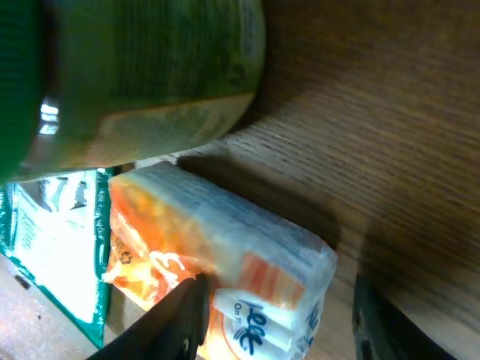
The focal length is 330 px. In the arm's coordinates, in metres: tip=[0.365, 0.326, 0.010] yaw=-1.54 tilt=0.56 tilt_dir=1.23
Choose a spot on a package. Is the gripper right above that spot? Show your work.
Package: pixel (191, 230)
Spot straight below the gripper: (271, 298)
Error right in the image: about -0.022 m
Error up in the image: about 0.019 m
Image right, in the arm's axes = (cos(yaw), sin(yaw)) = (cos(-1.54), sin(-1.54)) = (0.031, -1.000)
Image up, in the arm's axes = (-sin(yaw), cos(yaw)) = (1.000, 0.031)
Move = error right * image right + error up * image up = -0.022 * (0.031, -1.000) + 0.019 * (1.000, 0.031) = (0.018, 0.023) m
Target = tip + move = (0.365, 0.326) + (0.018, 0.023) = (0.383, 0.349) m
Distance to move = sqrt(0.018^2 + 0.023^2) = 0.029 m
Lined up (within 0.02 m)? 0.029 >= 0.02, so no
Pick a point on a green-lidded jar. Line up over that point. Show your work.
Green-lidded jar: pixel (105, 83)
Spot straight below the gripper: (271, 298)
Error right in the image: about -0.009 m
Error up in the image: about 0.058 m
Image right, in the arm's axes = (cos(yaw), sin(yaw)) = (cos(-1.54), sin(-1.54)) = (0.031, -1.000)
Image up, in the arm's axes = (-sin(yaw), cos(yaw)) = (1.000, 0.031)
Move = error right * image right + error up * image up = -0.009 * (0.031, -1.000) + 0.058 * (1.000, 0.031) = (0.058, 0.011) m
Target = tip + move = (0.365, 0.326) + (0.058, 0.011) = (0.423, 0.337) m
Distance to move = sqrt(0.058^2 + 0.011^2) = 0.059 m
Already lined up (within 0.02 m)? 0.059 >= 0.02, so no
